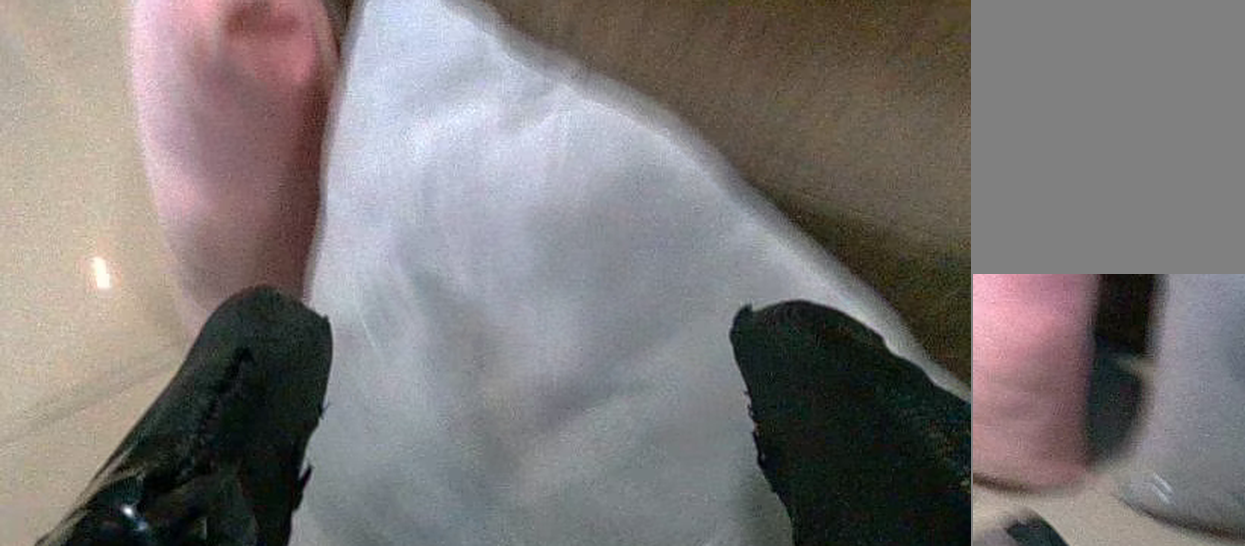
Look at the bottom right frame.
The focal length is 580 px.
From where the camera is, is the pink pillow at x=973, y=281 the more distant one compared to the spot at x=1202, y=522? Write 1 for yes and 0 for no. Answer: 0
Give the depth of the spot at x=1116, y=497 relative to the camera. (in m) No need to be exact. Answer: Around 0.67 m
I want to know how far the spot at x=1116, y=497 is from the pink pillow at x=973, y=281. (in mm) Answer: Around 314 mm
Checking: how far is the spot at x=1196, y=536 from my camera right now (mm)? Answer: Around 647 mm
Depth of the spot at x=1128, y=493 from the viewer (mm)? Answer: Around 655 mm
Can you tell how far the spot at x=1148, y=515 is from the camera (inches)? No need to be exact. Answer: Around 26 in
